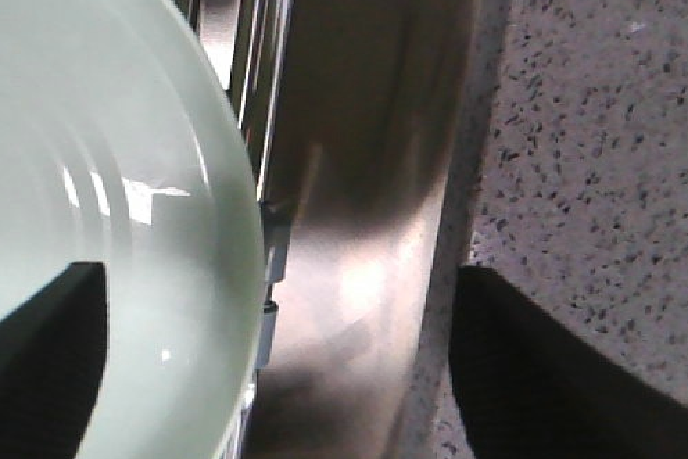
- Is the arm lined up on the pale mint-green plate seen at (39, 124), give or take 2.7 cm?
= No.
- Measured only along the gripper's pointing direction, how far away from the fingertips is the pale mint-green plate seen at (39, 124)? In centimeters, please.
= 6.1
